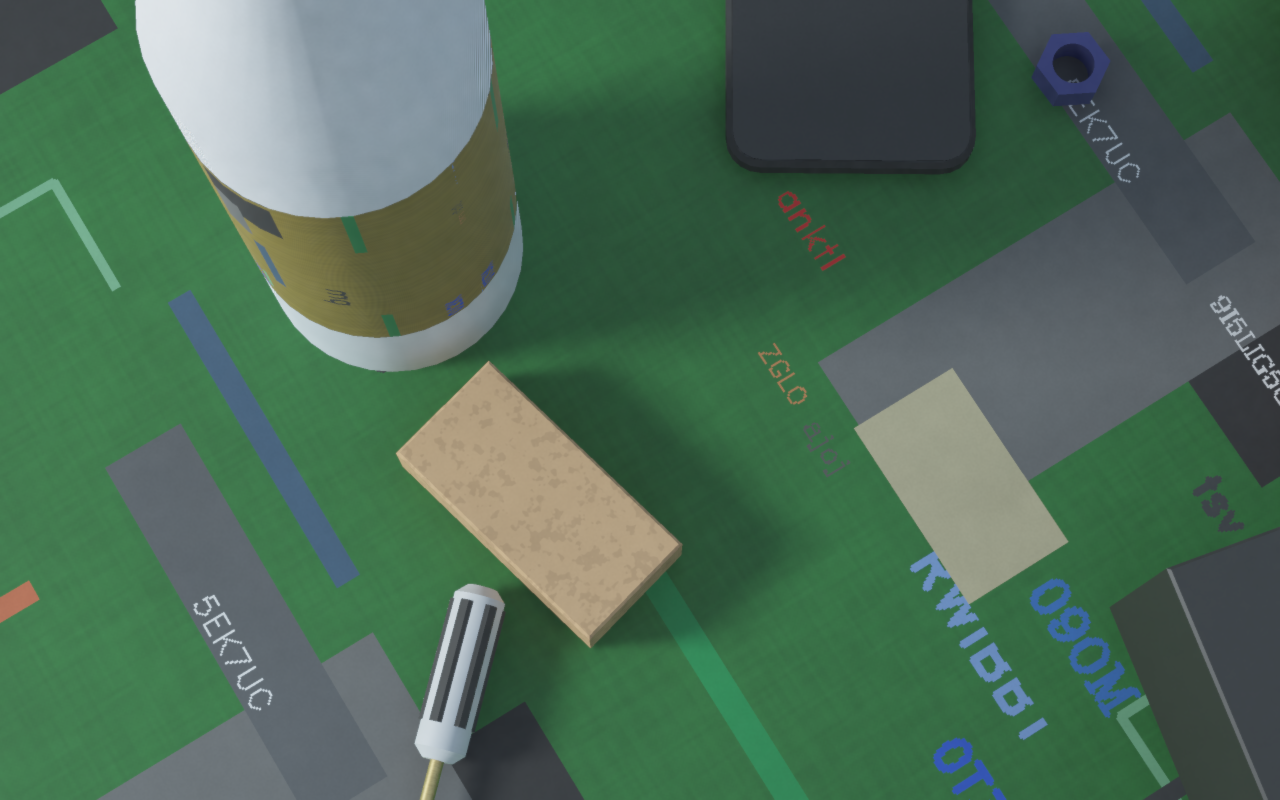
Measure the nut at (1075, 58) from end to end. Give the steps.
Real span ≈ 2.4 cm
Edge pixels: (1053, 105), (1088, 32)
Span in pixels = √((1088 − 1053)² + (105 − 32)²) = 81 px
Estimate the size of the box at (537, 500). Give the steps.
Real span ≈ 7.8 cm
Edge pixels: (441, 408), (638, 598)
Span in pixels = √((638 − 441)² + (598 − 408)²) = 274 px
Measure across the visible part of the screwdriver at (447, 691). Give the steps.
Real span ≈ 1.6 cm
Edge pixels: (427, 686), (482, 700)
Span in pixels = √((482 − 427)² + (700 − 686)²) = 57 px
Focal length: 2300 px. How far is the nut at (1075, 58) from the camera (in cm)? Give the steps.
Distance = focal length × real span / span in pixels = 2300 × 2.4 / 81 = 68.1 cm
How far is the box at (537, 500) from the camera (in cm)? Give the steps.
Distance = focal length × real span / span in pixels = 2300 × 7.8 / 274 = 65.5 cm
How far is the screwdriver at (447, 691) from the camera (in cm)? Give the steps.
Distance = focal length × real span / span in pixels = 2300 × 1.6 / 57 = 64.6 cm
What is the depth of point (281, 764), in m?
0.651
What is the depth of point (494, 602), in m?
0.648
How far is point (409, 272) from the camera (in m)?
0.584
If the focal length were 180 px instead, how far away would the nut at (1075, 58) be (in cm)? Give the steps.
Distance = focal length × real span / span in pixels = 180 × 2.4 / 81 = 5.3 cm
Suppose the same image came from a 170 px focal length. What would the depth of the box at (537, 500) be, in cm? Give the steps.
Distance = focal length × real span / span in pixels = 170 × 7.8 / 274 = 4.8 cm
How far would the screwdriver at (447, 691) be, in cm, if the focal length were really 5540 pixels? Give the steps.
Distance = focal length × real span / span in pixels = 5540 × 1.6 / 57 = 155.5 cm
